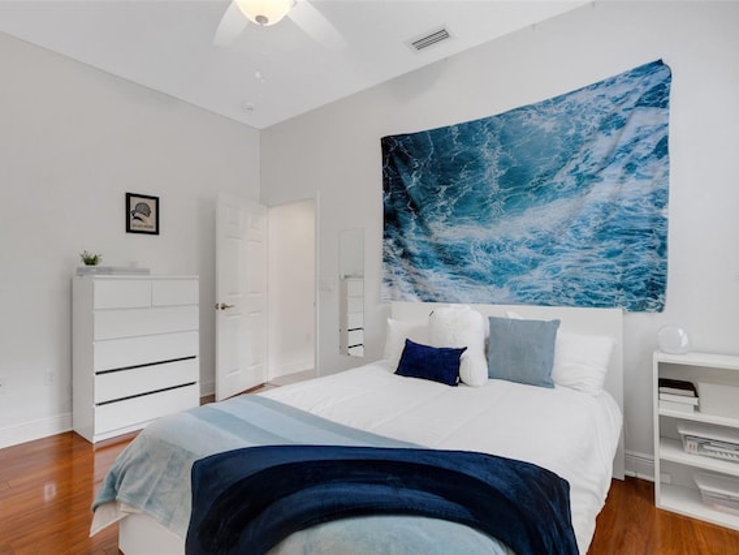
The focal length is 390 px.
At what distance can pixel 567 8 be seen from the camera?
2.56 metres

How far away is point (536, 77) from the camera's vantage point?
8.90 feet

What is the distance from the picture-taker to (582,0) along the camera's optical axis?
2.48 meters

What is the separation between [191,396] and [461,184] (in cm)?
291

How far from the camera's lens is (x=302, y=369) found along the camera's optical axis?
4.89m

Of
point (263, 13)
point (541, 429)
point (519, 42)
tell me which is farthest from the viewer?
point (519, 42)

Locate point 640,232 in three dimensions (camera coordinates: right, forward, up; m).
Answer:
(1.60, 2.31, 0.27)

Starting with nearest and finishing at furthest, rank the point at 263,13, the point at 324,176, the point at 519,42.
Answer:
the point at 263,13, the point at 519,42, the point at 324,176

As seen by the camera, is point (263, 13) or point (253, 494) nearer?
point (253, 494)

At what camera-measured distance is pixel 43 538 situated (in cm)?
178

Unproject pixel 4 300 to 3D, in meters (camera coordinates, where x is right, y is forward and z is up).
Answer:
(-2.64, 2.77, -0.16)

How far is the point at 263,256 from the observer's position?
4.33m

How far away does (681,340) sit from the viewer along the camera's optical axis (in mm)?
2094

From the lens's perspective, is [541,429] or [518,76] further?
[518,76]

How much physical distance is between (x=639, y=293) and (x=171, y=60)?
12.3ft

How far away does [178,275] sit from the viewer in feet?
11.7

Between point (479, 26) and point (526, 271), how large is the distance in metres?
1.74

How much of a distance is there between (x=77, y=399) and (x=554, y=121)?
4082mm

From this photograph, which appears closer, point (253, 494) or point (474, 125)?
point (253, 494)

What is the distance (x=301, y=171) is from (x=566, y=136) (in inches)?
101

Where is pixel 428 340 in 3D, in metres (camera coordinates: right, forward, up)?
(0.40, 2.64, -0.43)

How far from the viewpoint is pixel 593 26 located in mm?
2490

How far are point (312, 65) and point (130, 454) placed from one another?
117 inches
